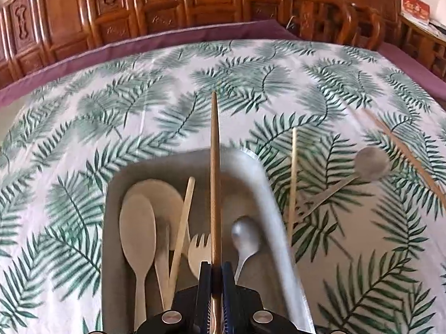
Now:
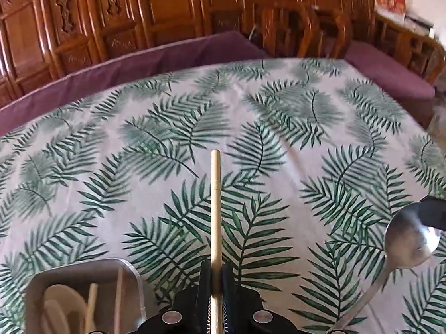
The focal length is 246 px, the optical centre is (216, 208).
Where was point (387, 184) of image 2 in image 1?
[426, 145]
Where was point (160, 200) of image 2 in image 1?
[245, 127]
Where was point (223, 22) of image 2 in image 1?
[261, 11]
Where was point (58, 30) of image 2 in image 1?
[100, 2]
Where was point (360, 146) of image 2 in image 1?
[401, 115]
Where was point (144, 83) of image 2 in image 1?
[206, 45]
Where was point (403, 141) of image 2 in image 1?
[433, 119]
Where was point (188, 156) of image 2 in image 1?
[264, 99]
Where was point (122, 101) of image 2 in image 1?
[185, 56]
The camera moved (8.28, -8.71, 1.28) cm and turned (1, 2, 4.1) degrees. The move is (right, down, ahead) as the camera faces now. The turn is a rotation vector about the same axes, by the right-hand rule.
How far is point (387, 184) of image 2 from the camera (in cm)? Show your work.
Match in image 1: (426, 145)
Lens distortion: too large to triangulate
Depth by eye ≈ 27.9 cm
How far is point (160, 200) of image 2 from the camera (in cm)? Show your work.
Match in image 1: (245, 127)
Lens distortion: small
Without the rotation = (245, 127) rotated by (-1, -2, -4.1) degrees = (231, 130)
Parallax in x = 231 − 160 = 71 px
Pixels from centre = 231 − 216 = 15 px
Depth = (focal length × move right − pixels from centre × move ahead) ÷ parallax = (246 × 8.28 − 15 × 1.28) ÷ 71 = (2036.88 − 19.2) ÷ 71 = 2017.68 ÷ 71 = 28.4 cm
